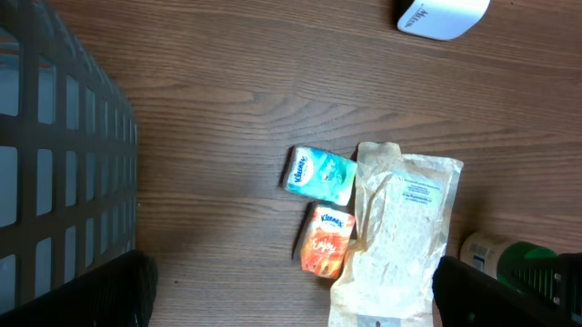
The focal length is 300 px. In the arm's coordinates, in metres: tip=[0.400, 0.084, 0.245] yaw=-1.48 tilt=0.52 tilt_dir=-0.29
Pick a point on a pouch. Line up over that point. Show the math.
Pouch: at (400, 237)
Going straight down, the gripper lands at: (246, 197)
Error right in the picture ≈ 0.174 m
Error up in the picture ≈ -0.043 m
Picture right, in the arm's axes = (cos(yaw), sin(yaw)) = (cos(-1.48), sin(-1.48)) = (0.091, -0.996)
Picture up, in the arm's axes = (-sin(yaw), cos(yaw)) = (0.996, 0.091)
Move = error right × picture right + error up × picture up = 0.174 × (0.091, -0.996) + (-0.043) × (0.996, 0.091) = (-0.027, -0.177) m
New position = tip + move = (0.400, 0.084) + (-0.027, -0.177) = (0.373, -0.093) m
Length of the move = √((-0.027)² + (-0.177)²) = 0.179 m
Lined up already (within 0.02 m)? 0.179 ≥ 0.02, so no
